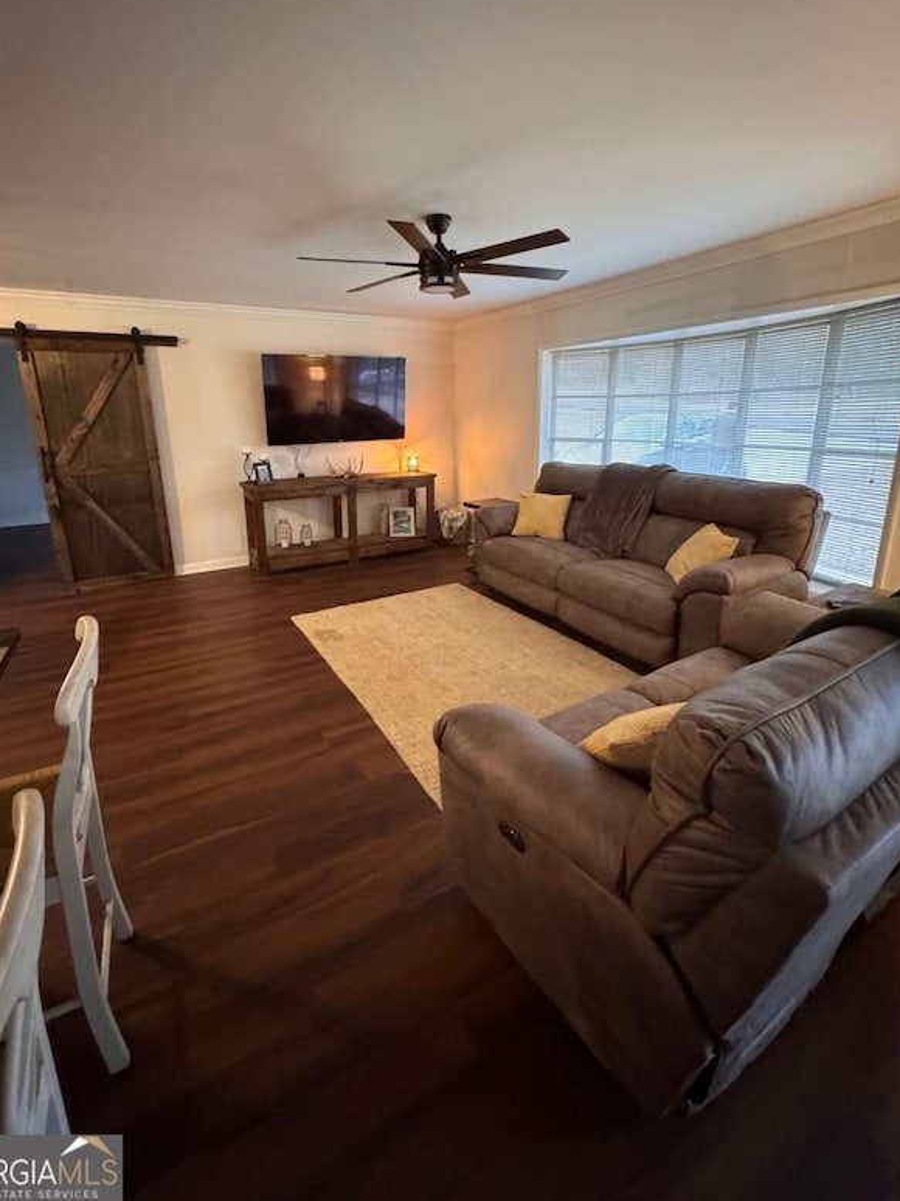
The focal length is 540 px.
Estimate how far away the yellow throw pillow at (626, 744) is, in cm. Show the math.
Edges: (676, 702), (636, 776)
Actual size ≈ 20.7 cm
Size in the image = √((676 - 636)² + (776 - 702)²) = 84 px
Distance = focal length · actual size / size in the image = 540 · 20.7 / 84 = 133.1 cm
